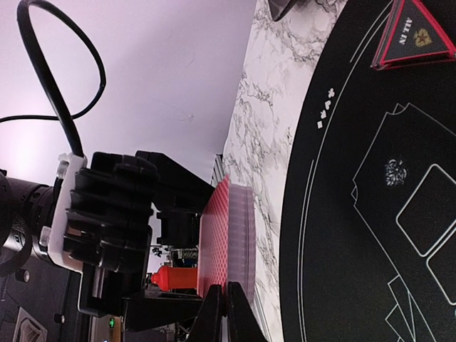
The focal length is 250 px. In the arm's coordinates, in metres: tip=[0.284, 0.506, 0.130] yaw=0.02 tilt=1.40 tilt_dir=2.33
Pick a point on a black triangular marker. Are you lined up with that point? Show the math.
Black triangular marker: at (414, 39)
Spot straight below the gripper: (396, 264)
Offset right in the image ≈ 0.066 m
Offset up in the image ≈ 0.124 m
Image right, in the arm's axes = (cos(yaw), sin(yaw)) = (cos(0.02), sin(0.02)) = (1.000, 0.020)
Image up, in the arm's axes = (-sin(yaw), cos(yaw)) = (-0.020, 1.000)
Move = offset right × image right + offset up × image up = 0.066 × (1.000, 0.020) + 0.124 × (-0.020, 1.000) = (0.064, 0.125) m
New position = tip + move = (0.284, 0.506) + (0.064, 0.125) = (0.348, 0.631) m
Distance to move = √(0.064² + 0.125²) = 0.140 m
Lined up (within 0.02 m)? 0.140 ≥ 0.02, so no
